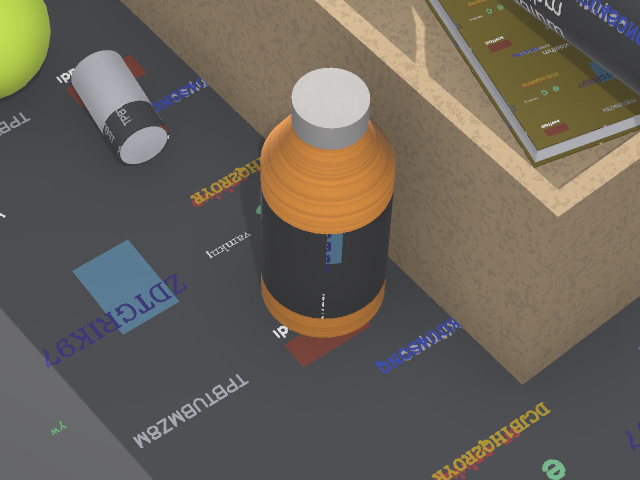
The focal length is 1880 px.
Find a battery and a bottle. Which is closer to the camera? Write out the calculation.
Battery: pixel (120, 107), depth: about 84.5 cm
Bottle: pixel (326, 208), depth: about 73.3 cm
Compare the depths: 73.3 < 84.5
Closer: bottle
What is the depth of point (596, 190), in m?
0.706
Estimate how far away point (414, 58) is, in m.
0.895
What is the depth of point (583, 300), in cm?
77.7
